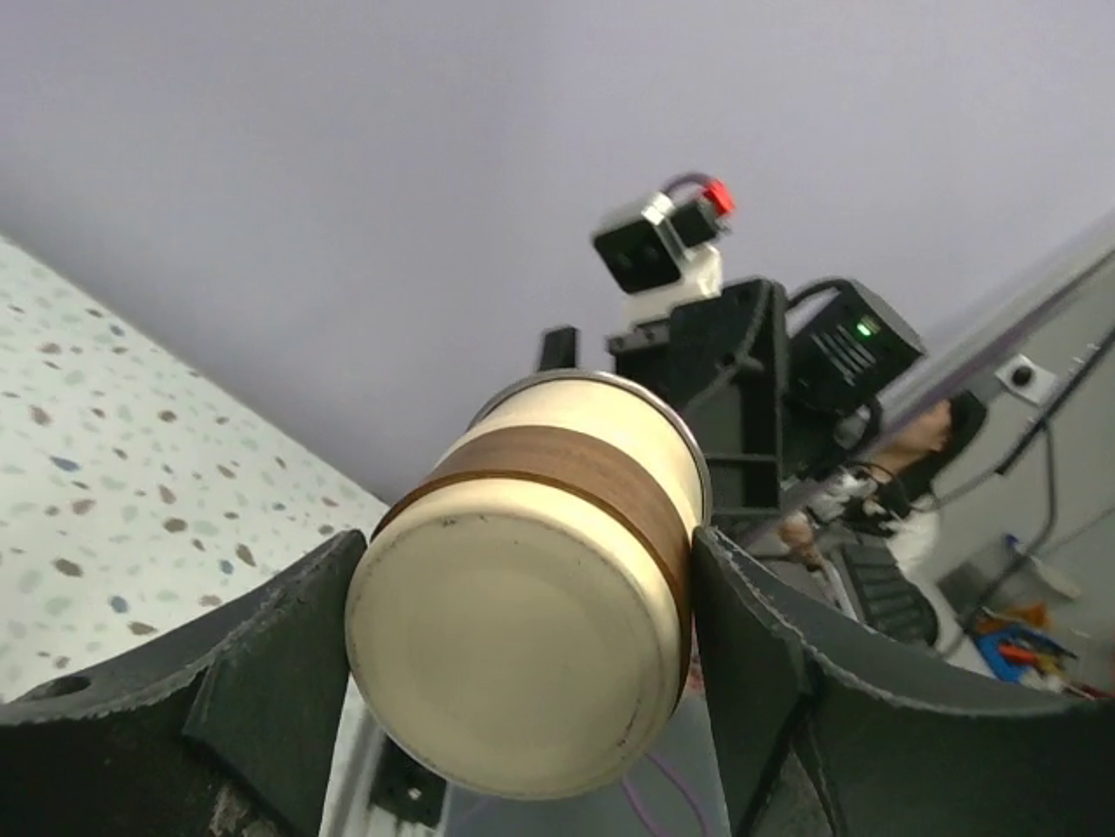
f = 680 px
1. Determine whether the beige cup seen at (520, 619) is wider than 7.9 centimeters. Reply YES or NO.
NO
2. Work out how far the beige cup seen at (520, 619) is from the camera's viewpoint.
around 117 millimeters
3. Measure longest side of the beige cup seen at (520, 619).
around 102 millimeters
